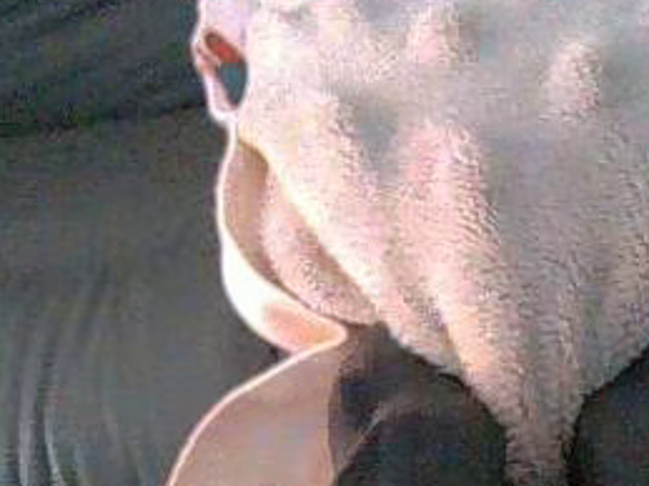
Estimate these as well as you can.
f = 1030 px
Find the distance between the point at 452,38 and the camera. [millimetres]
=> 110 millimetres
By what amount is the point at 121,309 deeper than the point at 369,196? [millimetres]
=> 633 millimetres
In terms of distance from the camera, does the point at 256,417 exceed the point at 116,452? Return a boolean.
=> false
